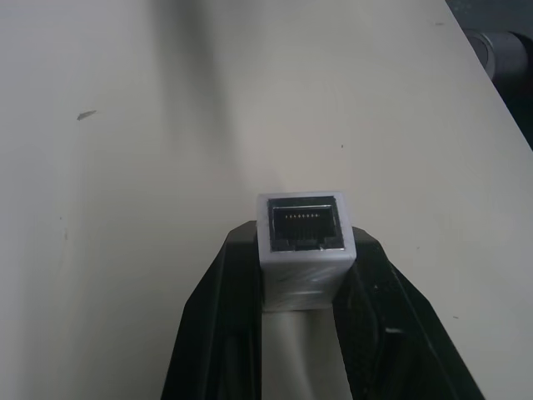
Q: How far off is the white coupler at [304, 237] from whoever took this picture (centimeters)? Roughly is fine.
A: Around 7 centimeters.
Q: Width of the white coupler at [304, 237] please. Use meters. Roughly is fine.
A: 0.02 meters wide.
